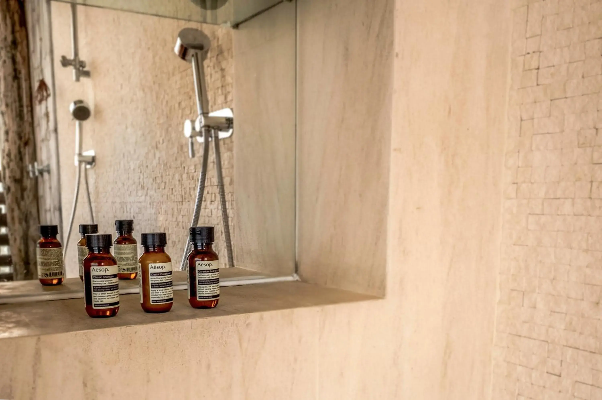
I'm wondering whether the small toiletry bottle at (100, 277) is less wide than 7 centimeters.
yes
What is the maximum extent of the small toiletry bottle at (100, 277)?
approx. 9.0 centimeters
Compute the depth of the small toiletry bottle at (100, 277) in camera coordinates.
approx. 65.9 centimeters
